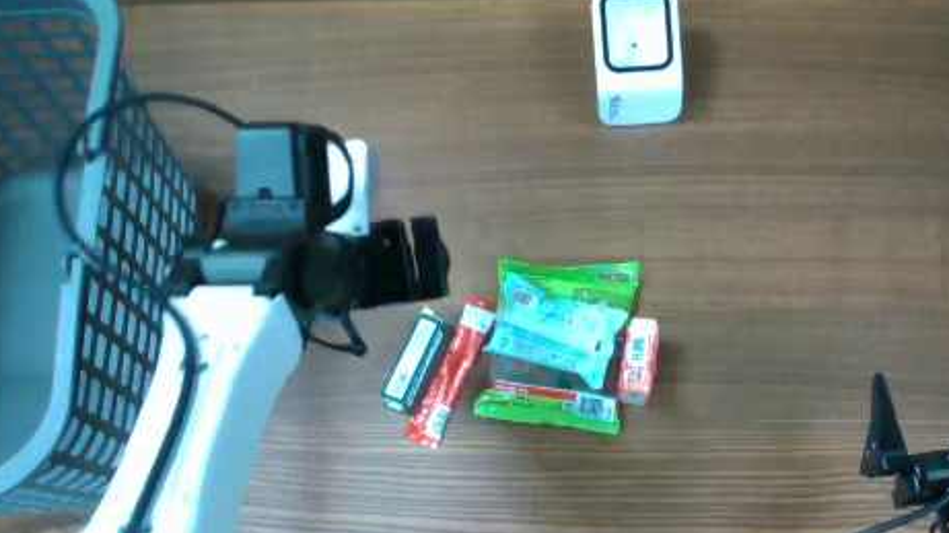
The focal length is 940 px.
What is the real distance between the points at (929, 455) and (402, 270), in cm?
42.0
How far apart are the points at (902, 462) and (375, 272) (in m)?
0.420
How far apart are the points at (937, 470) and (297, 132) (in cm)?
50.3
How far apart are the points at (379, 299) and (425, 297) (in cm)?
3.6
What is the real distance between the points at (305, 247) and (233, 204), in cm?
7.6
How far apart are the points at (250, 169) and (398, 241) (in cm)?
14.1
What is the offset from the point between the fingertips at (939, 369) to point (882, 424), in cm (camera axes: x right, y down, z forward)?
-5.6, 4.1, -3.7
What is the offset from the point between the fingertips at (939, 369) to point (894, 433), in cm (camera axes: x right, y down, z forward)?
-4.9, 4.7, -4.3
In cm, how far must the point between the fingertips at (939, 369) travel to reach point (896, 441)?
8.6
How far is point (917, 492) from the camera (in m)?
0.688
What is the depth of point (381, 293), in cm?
73.3
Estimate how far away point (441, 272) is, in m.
0.745
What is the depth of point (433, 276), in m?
0.746
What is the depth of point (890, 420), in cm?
70.5
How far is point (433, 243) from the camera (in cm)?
74.3
